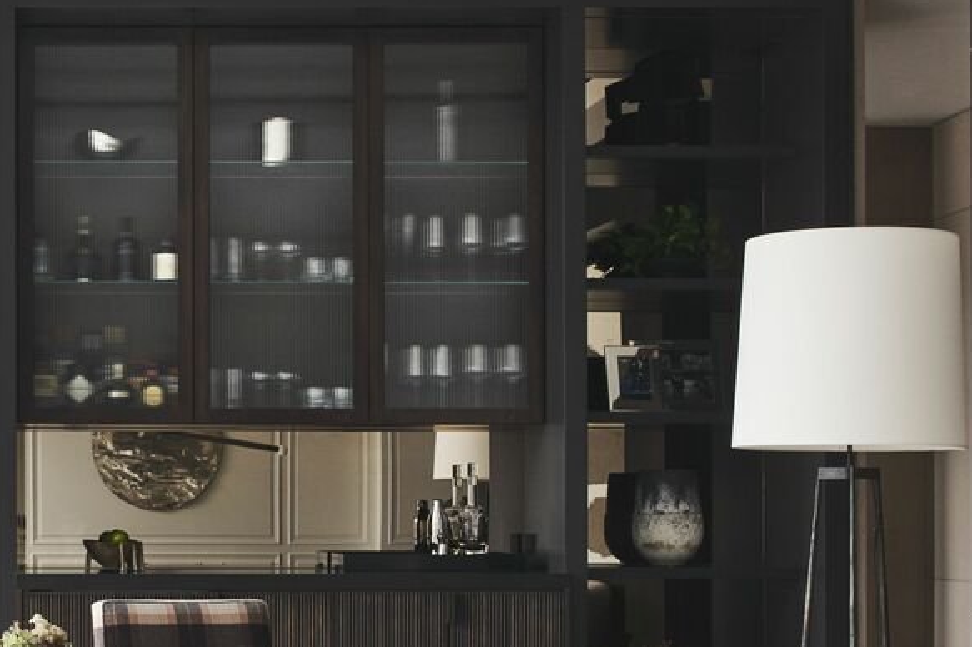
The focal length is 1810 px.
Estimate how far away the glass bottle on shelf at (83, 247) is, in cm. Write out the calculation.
Edges: (81, 215), (86, 281)
Physical size: about 20.9 cm
Size in the image = sqrt((86 - 81)^2 + (281 - 215)^2) = 66 px
Depth = focal length * physical size / size in the image = 1810 * 20.9 / 66 = 573.2 cm
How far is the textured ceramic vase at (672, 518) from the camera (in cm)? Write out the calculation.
Edges: (667, 471), (667, 566)
Physical size: about 30.6 cm
Size in the image = 566 - 471 = 95 px
Depth = focal length * physical size / size in the image = 1810 * 30.6 / 95 = 583.0 cm
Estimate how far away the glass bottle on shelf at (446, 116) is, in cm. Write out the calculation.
Edges: (446, 79), (447, 162)
Physical size: about 26.6 cm
Size in the image = sqrt((447 - 446)^2 + (162 - 79)^2) = 83 px
Depth = focal length * physical size / size in the image = 1810 * 26.6 / 83 = 580.1 cm
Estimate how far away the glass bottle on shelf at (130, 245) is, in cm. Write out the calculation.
Edges: (123, 217), (129, 281)
Physical size: about 20.1 cm
Size in the image = sqrt((129 - 123)^2 + (281 - 217)^2) = 64 px
Depth = focal length * physical size / size in the image = 1810 * 20.1 / 64 = 568.5 cm
